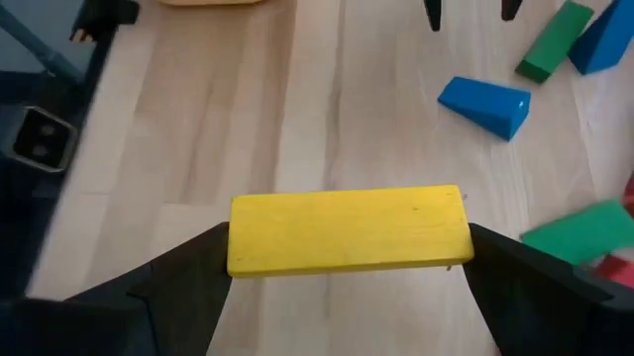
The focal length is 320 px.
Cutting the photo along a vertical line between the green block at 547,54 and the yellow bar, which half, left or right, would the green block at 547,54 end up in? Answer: Right.
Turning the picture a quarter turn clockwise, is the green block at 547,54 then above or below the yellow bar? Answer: Below.
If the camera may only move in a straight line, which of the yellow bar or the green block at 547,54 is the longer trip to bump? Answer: The green block.
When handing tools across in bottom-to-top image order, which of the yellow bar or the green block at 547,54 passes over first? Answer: The yellow bar.
